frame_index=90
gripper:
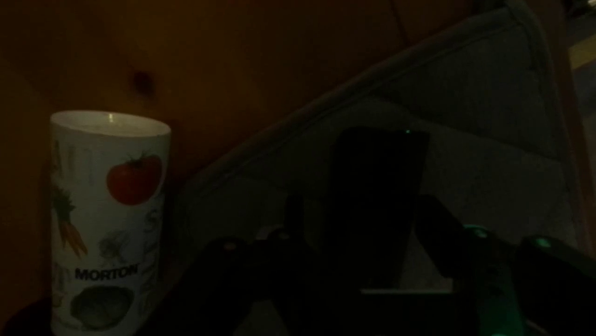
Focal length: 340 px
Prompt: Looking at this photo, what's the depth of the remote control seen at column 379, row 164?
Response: Around 0.157 meters.

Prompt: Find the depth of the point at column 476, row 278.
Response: Around 0.092 meters.

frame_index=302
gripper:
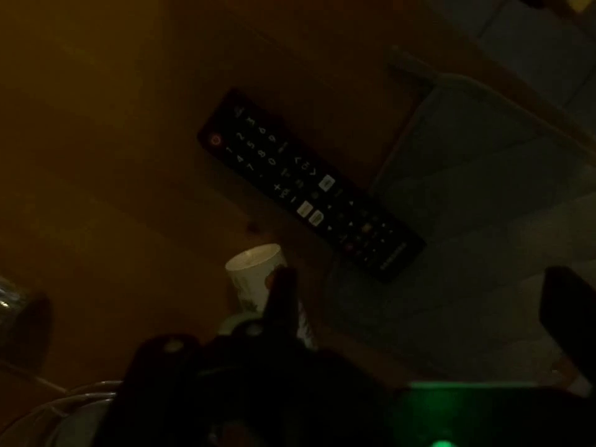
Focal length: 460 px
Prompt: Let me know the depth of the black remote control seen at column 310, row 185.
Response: Around 0.303 meters.

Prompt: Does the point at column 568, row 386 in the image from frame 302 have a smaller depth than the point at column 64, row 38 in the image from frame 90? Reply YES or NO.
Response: NO.

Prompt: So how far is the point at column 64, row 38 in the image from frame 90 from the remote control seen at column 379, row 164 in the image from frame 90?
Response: Around 0.142 meters.

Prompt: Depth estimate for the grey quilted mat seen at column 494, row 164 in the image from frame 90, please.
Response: Around 0.181 meters.

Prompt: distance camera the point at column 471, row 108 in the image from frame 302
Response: Around 0.309 meters.

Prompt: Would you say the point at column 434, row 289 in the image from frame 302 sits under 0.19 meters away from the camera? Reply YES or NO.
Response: NO.

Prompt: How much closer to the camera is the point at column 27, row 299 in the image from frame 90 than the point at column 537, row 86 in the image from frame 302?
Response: 0.957 meters.

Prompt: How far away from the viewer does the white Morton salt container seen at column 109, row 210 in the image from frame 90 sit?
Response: Around 0.124 meters.

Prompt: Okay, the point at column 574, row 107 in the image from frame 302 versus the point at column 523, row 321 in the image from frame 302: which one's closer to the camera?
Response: The point at column 523, row 321 in the image from frame 302.

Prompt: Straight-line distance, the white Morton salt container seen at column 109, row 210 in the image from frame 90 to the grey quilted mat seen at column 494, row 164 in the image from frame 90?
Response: Around 0.181 meters.

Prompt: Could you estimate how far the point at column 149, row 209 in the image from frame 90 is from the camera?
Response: Around 0.134 meters.

